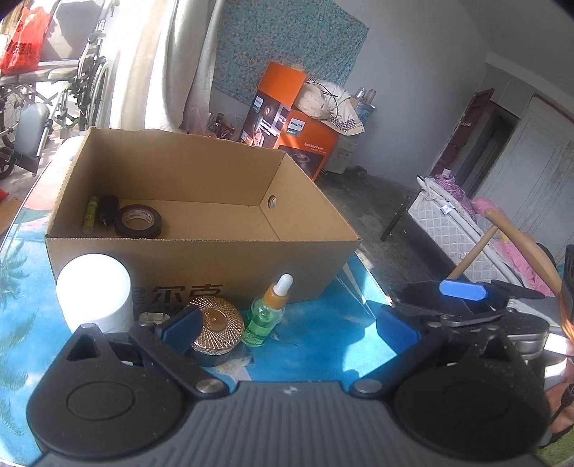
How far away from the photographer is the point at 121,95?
3.094 feet

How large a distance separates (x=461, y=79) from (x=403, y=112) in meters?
1.267

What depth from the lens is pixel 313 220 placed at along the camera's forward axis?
38.2cm

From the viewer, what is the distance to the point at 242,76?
1708mm

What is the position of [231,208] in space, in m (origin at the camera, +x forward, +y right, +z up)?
(0.463, -0.100, 0.065)

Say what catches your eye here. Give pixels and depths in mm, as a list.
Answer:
- knurled copper lid [215,332]: 222 mm
- slim green tube [89,214]: 286 mm

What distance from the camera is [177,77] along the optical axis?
1035 millimetres

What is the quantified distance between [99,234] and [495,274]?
5.256 feet

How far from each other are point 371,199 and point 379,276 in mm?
1163

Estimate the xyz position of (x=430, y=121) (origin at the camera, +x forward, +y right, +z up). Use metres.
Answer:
(2.808, 1.801, 1.571)

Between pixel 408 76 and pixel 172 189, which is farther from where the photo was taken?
pixel 408 76

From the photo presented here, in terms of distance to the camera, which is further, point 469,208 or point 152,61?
point 469,208

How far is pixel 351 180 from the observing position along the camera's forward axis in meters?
2.573

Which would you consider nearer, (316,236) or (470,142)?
(316,236)

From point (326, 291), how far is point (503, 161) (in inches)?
142.54

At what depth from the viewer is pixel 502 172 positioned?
8.313ft

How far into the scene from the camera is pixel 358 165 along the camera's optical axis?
282.6 centimetres

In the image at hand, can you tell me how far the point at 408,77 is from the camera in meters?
2.238
